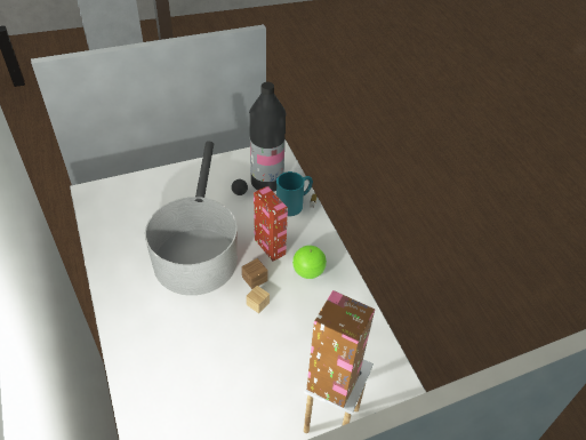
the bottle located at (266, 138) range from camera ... 1.45 m
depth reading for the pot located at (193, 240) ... 1.47 m
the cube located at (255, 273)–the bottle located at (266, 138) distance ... 0.33 m
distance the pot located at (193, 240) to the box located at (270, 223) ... 0.23 m
